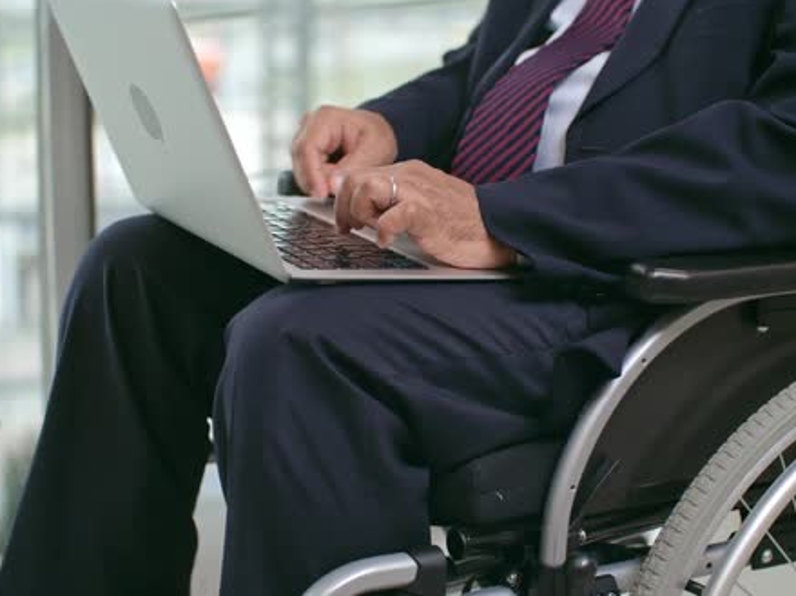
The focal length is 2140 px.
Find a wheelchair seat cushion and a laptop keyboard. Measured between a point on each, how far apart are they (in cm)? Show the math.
Wheelchair seat cushion: pixel (495, 486), depth ≈ 177.8 cm
Laptop keyboard: pixel (325, 243), depth ≈ 191.4 cm
Offset in the image plane ≈ 25.2 cm
Depth offset = 191.4 − 177.8 = 13.6 cm
Distance = √(offset in the image plane² + depth offset²) = √(25.2² + 13.6²) = 28.6 cm
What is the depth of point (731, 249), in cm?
186.1
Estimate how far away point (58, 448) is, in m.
2.03
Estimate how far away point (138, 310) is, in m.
2.05
